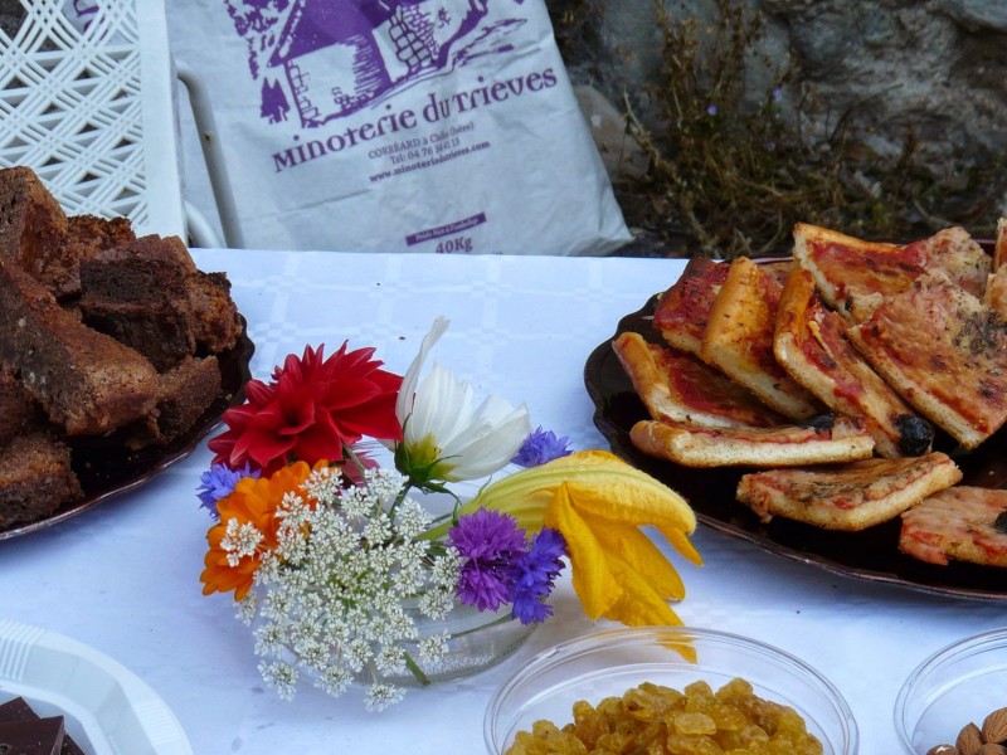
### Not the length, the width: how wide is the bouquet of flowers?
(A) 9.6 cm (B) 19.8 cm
B

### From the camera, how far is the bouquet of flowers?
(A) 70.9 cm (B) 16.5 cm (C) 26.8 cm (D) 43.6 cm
A

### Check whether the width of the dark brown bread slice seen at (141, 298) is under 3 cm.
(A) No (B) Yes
A

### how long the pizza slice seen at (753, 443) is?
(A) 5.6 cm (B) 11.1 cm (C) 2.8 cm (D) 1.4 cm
B

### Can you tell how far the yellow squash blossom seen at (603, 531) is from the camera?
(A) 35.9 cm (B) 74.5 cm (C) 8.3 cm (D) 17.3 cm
B

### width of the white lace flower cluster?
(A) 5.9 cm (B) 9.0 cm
B

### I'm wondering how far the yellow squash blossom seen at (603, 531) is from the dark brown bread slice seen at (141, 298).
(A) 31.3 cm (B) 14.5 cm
A

